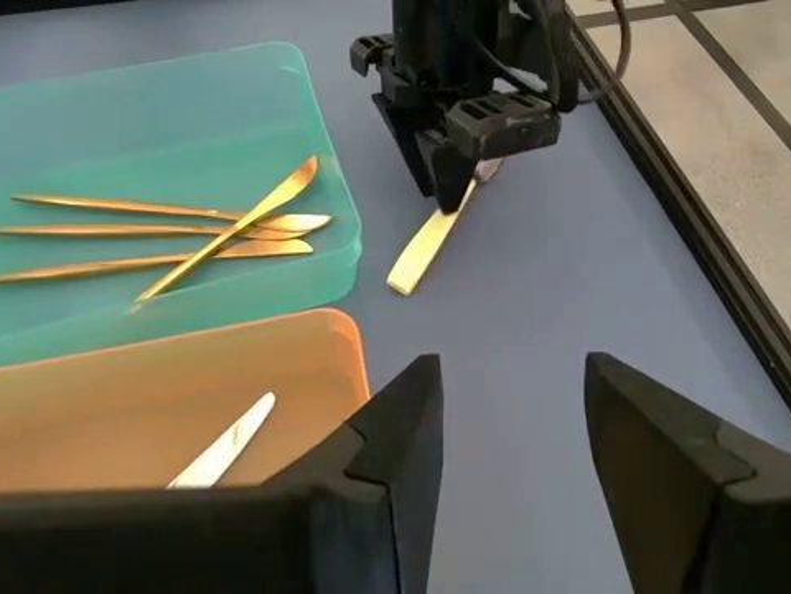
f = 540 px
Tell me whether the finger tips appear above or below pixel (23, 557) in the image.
The finger tips appear above pixel (23, 557) in the image.
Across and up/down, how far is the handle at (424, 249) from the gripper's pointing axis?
It's 3.4 cm left and 4.5 cm down in the gripper's frame.
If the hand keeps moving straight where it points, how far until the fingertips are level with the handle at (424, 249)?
Approximately 26.9 cm.
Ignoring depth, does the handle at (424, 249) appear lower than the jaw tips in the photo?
No.
